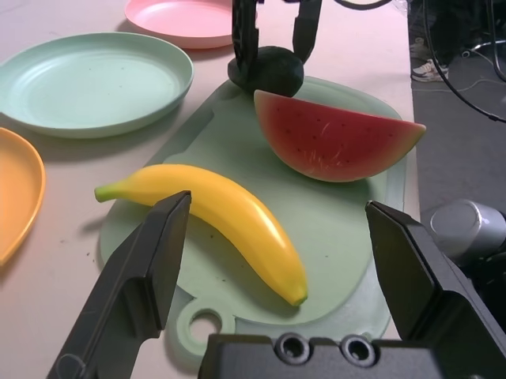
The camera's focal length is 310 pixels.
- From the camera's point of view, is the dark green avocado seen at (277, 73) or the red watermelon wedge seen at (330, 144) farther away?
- The dark green avocado
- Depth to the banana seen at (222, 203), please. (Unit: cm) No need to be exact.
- 21 cm
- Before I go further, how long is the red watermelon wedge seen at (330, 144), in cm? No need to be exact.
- 11 cm
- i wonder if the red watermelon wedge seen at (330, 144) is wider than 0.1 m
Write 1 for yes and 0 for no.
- 0
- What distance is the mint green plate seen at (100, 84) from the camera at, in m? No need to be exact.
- 0.35 m
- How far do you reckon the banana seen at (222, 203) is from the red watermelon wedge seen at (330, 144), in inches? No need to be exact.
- 4 in
